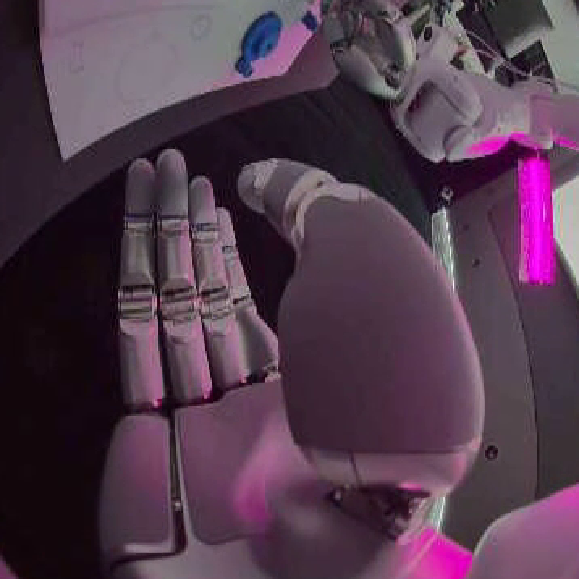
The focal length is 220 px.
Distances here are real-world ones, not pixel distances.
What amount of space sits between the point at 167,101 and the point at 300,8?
0.205m

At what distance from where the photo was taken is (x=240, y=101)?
324 mm

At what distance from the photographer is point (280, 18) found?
18.1 centimetres

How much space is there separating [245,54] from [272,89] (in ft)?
0.691

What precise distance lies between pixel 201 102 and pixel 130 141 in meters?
0.110

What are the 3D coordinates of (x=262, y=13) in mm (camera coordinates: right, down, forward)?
(-30, -251, 165)

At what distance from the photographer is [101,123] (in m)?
0.127

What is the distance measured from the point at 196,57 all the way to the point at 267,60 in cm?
15.3

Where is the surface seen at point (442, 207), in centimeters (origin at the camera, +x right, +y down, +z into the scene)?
(199.5, -78.8, 233.3)

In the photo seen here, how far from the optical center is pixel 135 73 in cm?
11.8

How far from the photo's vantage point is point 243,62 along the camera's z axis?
0.213 meters

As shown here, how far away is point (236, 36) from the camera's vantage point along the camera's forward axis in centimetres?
17.3

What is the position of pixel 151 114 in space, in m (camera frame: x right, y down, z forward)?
(-0.158, -0.154, 0.181)

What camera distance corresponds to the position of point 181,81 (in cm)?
17.4

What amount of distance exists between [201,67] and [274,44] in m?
0.101

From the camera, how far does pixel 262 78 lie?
0.310 meters

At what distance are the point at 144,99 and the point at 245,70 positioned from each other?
137 mm

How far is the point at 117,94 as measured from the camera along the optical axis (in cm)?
11.9
